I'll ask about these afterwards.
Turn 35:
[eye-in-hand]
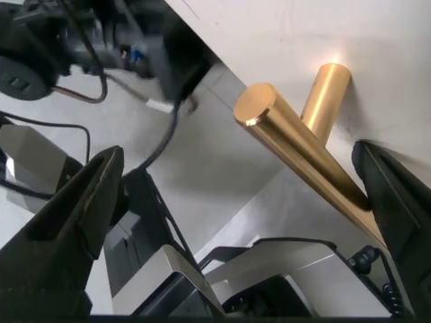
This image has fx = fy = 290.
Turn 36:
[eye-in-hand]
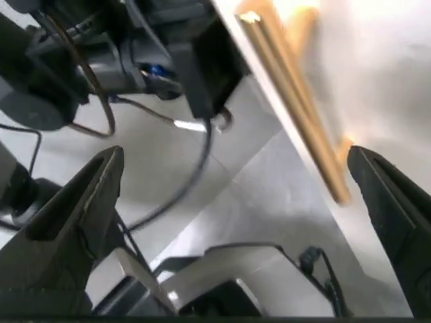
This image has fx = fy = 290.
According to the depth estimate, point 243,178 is 94.2 cm from the camera.
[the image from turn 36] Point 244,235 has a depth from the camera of 85.3 cm.
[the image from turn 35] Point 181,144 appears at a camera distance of 73.2 cm.
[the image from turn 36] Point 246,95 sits 80.2 cm from the camera.
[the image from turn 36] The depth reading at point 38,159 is 63.6 cm.
